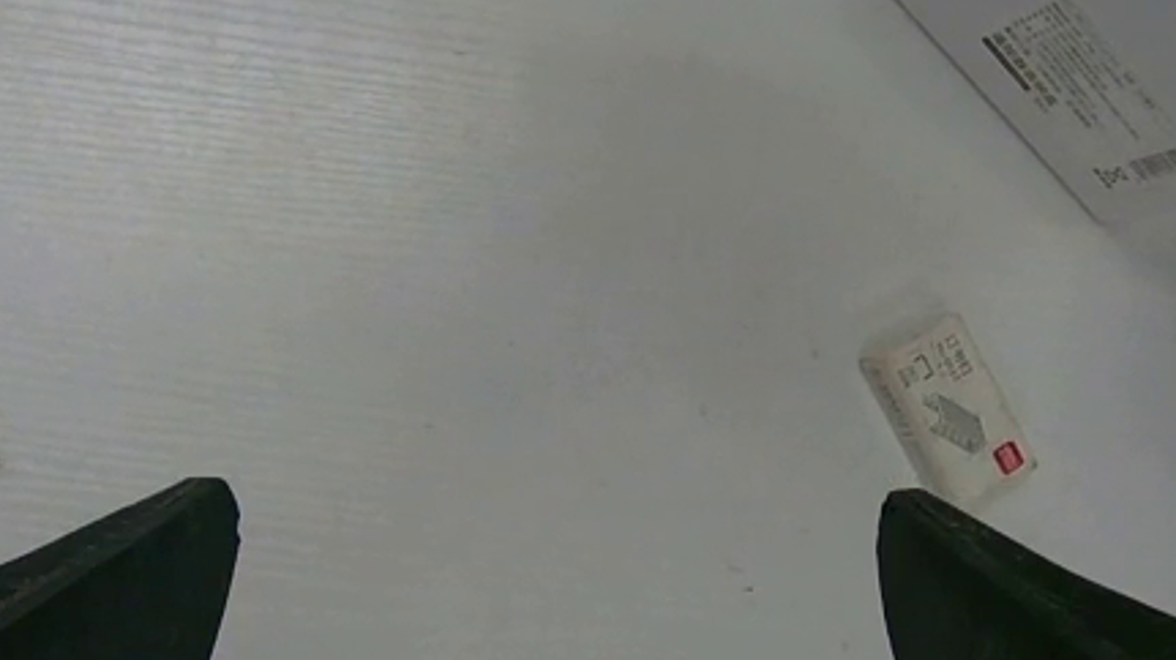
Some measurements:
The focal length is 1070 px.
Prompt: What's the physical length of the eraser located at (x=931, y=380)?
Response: 0.053m

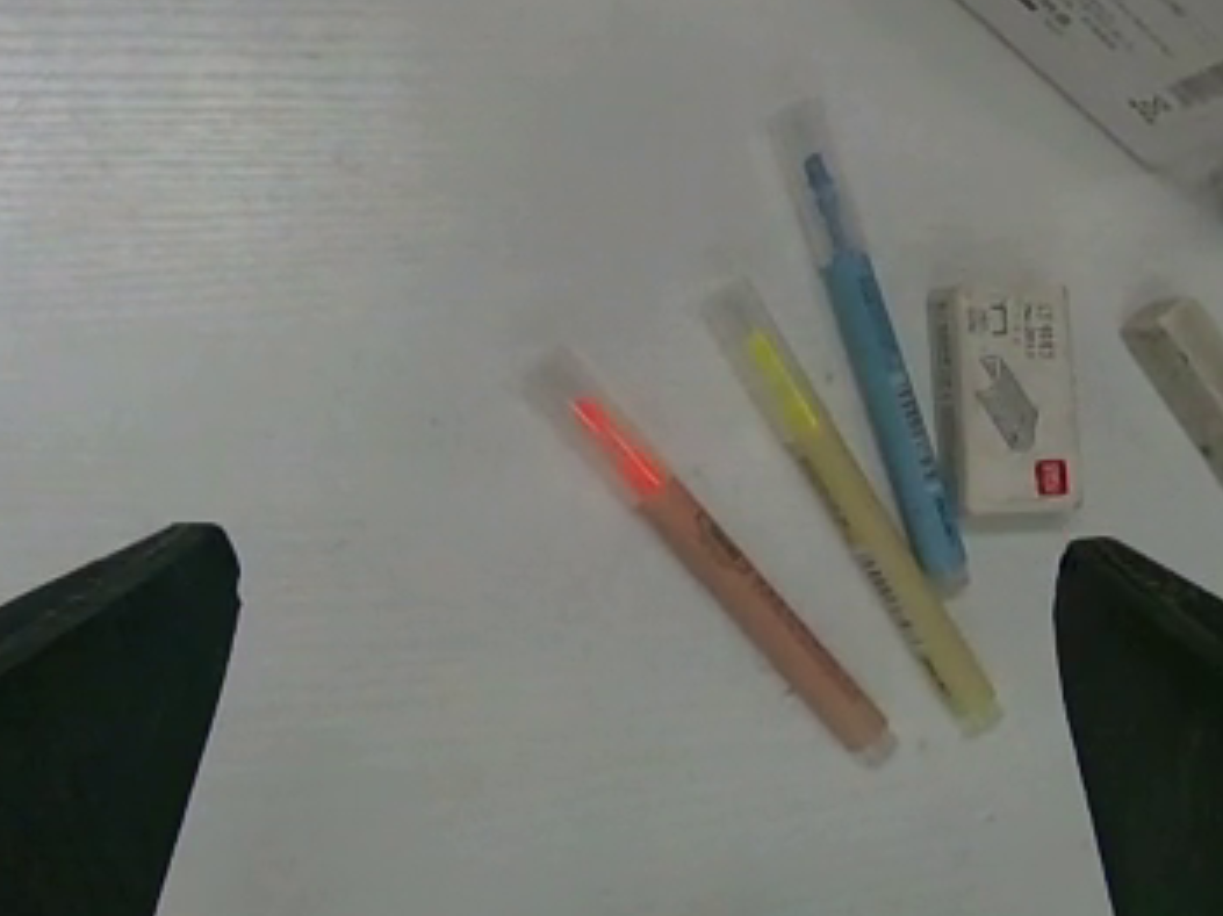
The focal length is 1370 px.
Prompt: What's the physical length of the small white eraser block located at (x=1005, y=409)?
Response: 0.053m

